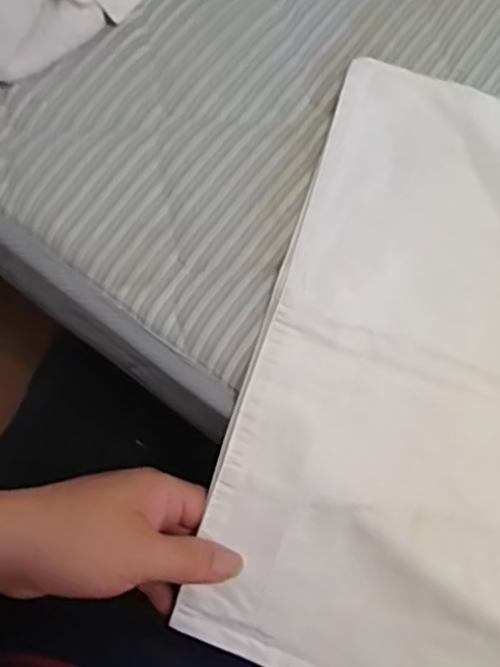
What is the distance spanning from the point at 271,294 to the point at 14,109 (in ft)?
0.731

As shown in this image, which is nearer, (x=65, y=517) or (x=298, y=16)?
(x=65, y=517)

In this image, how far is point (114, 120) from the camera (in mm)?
480

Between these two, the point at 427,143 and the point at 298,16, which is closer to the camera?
the point at 427,143

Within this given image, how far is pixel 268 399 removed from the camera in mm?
409

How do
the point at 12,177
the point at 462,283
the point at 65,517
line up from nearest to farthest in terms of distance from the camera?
the point at 65,517 → the point at 462,283 → the point at 12,177

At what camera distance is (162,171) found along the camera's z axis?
1.536ft

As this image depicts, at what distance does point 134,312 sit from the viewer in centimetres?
44.4

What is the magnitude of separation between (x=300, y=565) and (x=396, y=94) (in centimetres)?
32.0

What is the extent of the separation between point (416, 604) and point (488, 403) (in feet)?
0.418

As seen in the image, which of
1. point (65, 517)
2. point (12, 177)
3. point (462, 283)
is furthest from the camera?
point (12, 177)

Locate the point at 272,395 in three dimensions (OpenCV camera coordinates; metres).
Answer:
(0.015, 0.038, 0.409)

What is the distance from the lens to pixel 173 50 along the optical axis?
0.495m

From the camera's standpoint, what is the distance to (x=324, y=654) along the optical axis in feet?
1.331

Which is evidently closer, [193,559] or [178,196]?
[193,559]

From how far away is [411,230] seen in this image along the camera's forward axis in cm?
44.0

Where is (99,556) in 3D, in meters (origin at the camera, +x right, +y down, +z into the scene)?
(-0.080, 0.122, 0.369)

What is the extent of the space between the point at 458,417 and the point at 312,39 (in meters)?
0.290

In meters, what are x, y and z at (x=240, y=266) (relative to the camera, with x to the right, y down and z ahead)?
(-0.005, -0.041, 0.447)

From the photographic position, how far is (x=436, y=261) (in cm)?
43.1

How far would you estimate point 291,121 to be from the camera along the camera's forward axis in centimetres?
48.3

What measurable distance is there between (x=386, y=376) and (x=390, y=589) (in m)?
0.126

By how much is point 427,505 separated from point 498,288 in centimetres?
14.3
